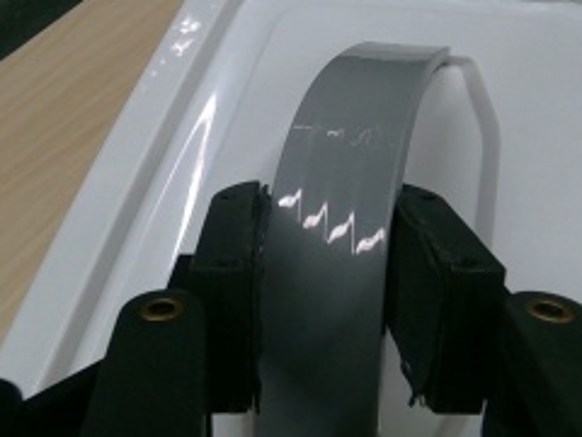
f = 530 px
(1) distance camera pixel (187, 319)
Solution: 6.9 centimetres
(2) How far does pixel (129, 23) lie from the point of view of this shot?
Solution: 38.1 centimetres
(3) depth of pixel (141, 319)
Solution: 6.9 centimetres
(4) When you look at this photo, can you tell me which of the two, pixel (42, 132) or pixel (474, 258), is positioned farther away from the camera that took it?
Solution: pixel (42, 132)
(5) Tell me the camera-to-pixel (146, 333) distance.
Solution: 6.6 centimetres
